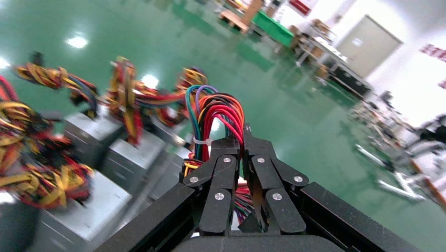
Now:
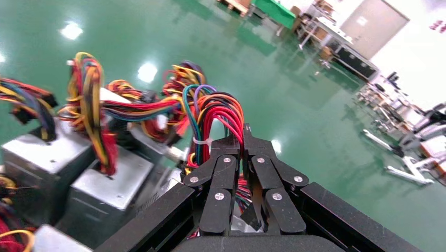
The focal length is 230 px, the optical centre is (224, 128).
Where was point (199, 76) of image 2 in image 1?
[203, 78]
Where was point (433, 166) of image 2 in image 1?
[425, 184]
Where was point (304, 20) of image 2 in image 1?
[301, 39]
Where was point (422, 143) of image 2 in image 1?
[413, 159]
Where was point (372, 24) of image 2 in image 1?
[366, 45]
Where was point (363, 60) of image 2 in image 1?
[358, 79]
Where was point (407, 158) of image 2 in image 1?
[399, 174]
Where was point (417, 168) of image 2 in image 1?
[409, 184]
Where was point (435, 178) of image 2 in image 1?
[427, 195]
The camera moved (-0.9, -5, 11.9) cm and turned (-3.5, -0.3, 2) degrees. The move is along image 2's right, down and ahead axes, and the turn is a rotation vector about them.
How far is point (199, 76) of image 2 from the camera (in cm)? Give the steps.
Same point in image 1: (203, 78)
Lens distortion: small
Corrected for the turn = (203, 78) rotated by (3.5, 0.3, -2) degrees = (202, 64)
Disparity in y = 64 − 76 = -12 px
Pixels from centre = 64 − 128 = -64 px
Depth = (focal length × move down − pixels from centre × move ahead) / disparity = (230 × (-5) − (-64) × 11.9) / (-12) = (-1150 − (-761.6)) / (-12) = -388.4 / (-12) = 32.4 cm
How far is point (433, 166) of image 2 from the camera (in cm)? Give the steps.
Same point in image 1: (425, 184)
Lens distortion: small
Corrected for the turn = (425, 184) rotated by (3.5, 0.3, -2) degrees = (426, 163)
Disparity in x = 426 − 433 = -7 px, too small to triangulate
Depth by eye ≈ 357.8 cm
